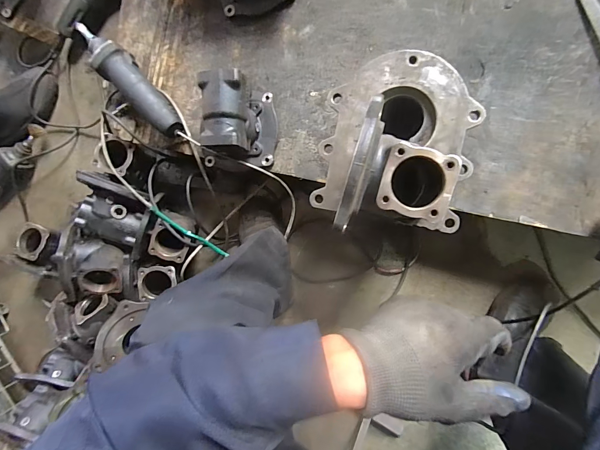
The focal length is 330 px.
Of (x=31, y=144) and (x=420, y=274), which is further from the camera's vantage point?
(x=31, y=144)

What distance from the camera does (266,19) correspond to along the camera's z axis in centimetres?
63.4

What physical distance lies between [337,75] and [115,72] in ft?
1.388

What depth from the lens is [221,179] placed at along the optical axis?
78.9cm

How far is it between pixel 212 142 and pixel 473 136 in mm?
442

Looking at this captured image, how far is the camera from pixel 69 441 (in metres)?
0.251

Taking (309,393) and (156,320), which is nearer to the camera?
(309,393)

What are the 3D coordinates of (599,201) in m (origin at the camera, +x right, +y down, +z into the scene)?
(0.488, -0.039, 0.542)

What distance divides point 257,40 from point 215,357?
59.4 centimetres

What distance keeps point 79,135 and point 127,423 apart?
0.896 metres

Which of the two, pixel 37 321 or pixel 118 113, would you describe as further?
pixel 37 321

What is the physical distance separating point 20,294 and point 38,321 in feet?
0.385

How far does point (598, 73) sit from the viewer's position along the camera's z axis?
534 millimetres

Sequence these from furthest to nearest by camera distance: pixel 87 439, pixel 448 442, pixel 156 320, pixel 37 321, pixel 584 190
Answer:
pixel 37 321 → pixel 448 442 → pixel 584 190 → pixel 156 320 → pixel 87 439

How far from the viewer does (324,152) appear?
473mm

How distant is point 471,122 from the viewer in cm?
43.2

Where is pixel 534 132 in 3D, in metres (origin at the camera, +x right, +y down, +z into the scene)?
(0.392, -0.154, 0.557)

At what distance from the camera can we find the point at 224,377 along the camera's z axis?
261 millimetres

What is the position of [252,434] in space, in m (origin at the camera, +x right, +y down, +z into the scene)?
(-0.037, 0.163, 0.258)

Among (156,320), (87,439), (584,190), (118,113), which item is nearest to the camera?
(87,439)

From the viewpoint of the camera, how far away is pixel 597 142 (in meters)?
0.542

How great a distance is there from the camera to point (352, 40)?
1.980 feet

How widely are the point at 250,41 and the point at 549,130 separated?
55.4 cm
